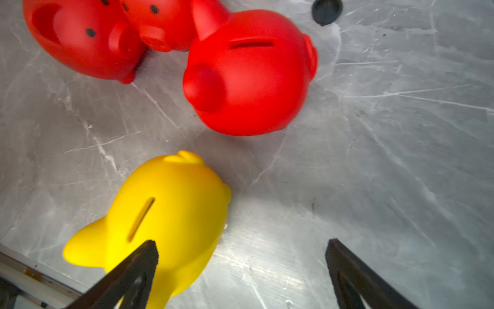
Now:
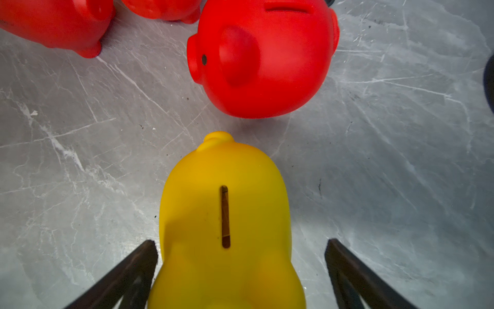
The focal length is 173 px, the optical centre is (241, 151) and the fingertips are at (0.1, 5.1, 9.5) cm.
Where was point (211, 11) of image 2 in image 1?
[193, 51]
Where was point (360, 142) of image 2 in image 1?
[363, 162]
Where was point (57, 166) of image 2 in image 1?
[101, 167]
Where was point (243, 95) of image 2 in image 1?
[220, 119]
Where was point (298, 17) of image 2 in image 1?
[262, 51]
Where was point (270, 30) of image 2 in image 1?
[233, 66]
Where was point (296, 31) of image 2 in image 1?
[260, 63]
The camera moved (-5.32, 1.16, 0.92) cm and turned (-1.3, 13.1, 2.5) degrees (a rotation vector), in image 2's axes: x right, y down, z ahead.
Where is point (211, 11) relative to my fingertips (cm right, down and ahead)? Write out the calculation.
In image 1: (193, 51)
Lens distortion: small
Corrected for the turn = (193, 51) rotated by (1.3, -13.1, -2.5) degrees = (140, 38)
Parallax in x = 140 - 211 = -71 px
Pixels from centre = 140 - 241 = -101 px
Depth = (focal length * move right - pixels from centre * move ahead) / parallax = (173 * (-5.32) - (-101) * 0.92) / (-71) = (-920.36 - (-92.92)) / (-71) = -827.44 / (-71) = 11.7 cm
Right of the camera ≈ -2.0 cm
Down from the camera ≈ -8.8 cm
From the fingertips = (right, down, depth) - fingertips = (-2.0, -8.8, 11.7) - (0.1, 5.1, 9.5) = (-2.1, -13.9, 2.2) cm
Between the fingers? no
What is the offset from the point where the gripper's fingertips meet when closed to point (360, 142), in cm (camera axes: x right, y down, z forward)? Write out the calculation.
In image 1: (363, 162)
Lens distortion: small
Corrected for the turn = (363, 162) rotated by (1.3, -13.1, -2.5) degrees = (311, 153)
Parallax in x = 311 - 360 = -49 px
Pixels from centre = 311 - 241 = 70 px
Depth = (focal length * move right - pixels from centre * move ahead) / parallax = (173 * (-5.32) - 70 * 0.92) / (-49) = (-920.36 - 64.4) / (-49) = -984.76 / (-49) = 20.1 cm
Right of the camera = (x - centre x) * depth / focal length = (360 - 241) * 20.1 / 173 = 13.8 cm
Down from the camera = (y - centre y) * depth / focal length = (142 - 151) * 20.1 / 173 = -1.0 cm
From the fingertips = (right, down, depth) - fingertips = (13.8, -1.0, 20.1) - (0.1, 5.1, 9.5) = (13.7, -6.1, 10.6) cm
Between the fingers? no
